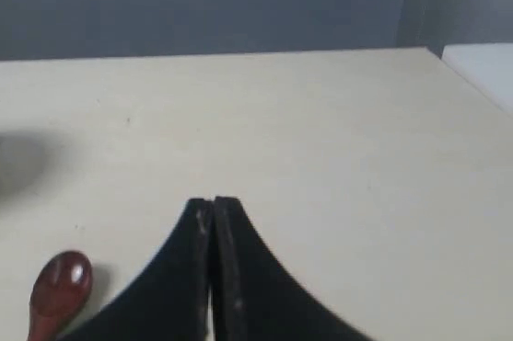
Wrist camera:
in-hand camera vertical offset from the gripper's centerline to the spoon seen at (x=62, y=290) (meters; count down as positive): +0.154
the spoon seen at (x=62, y=290) offset from gripper (L/R) (meters; use signs: + is right): -0.103
